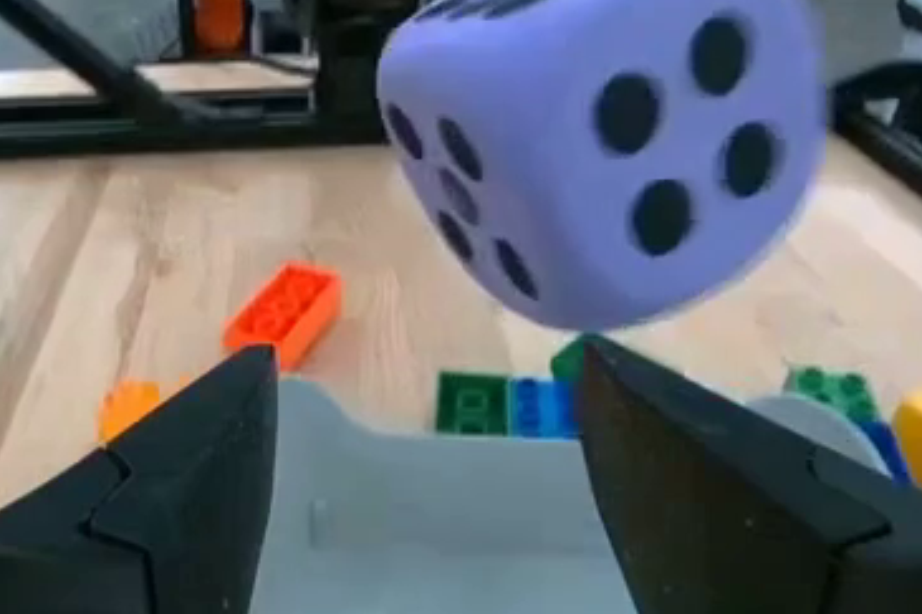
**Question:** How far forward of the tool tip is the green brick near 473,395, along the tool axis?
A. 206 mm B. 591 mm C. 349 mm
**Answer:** A

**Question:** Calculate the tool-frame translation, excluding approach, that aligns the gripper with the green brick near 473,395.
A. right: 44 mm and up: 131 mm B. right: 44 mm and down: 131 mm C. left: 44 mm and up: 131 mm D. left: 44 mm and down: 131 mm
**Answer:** B

